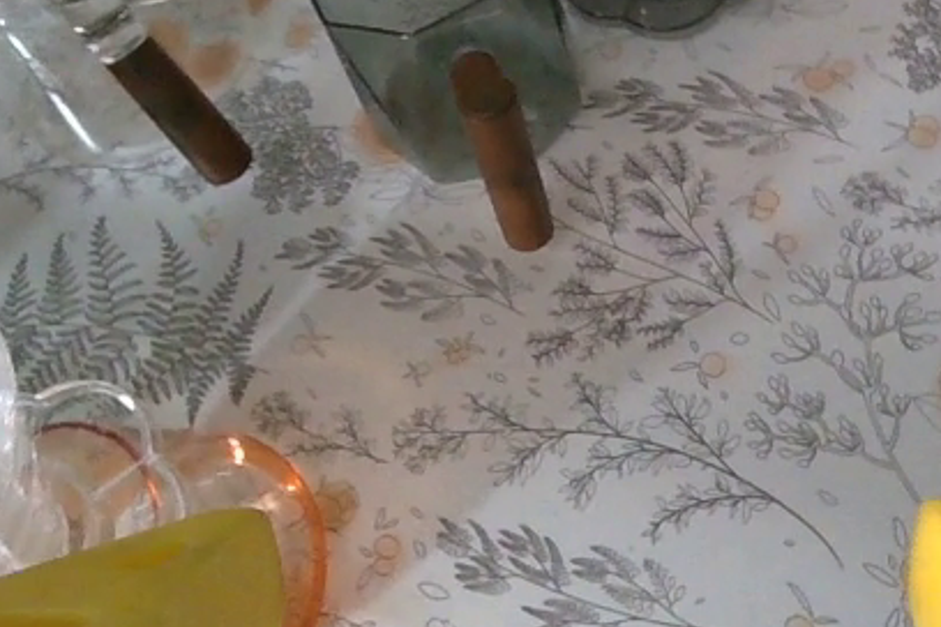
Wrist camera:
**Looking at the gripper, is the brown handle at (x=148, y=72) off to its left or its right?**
Left

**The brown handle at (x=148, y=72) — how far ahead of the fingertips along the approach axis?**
0.248 metres

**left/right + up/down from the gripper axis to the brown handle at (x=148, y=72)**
Left: 0.158 metres, then down: 0.023 metres

